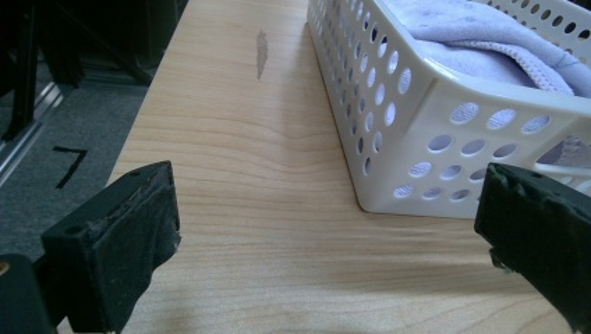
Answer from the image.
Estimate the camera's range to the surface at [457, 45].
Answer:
around 6.4 inches
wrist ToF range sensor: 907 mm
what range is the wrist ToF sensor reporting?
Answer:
The wrist ToF sensor is reporting 907 mm.
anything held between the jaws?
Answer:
No, nothing is held between the jaws.
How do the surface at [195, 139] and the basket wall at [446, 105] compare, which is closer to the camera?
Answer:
the basket wall at [446, 105]
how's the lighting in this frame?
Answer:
It's fairly dim and uneven, with the tabletop lit better than the dark area at the upper left.
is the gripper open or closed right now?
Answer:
The gripper is open, with its two dark jaws wide apart.
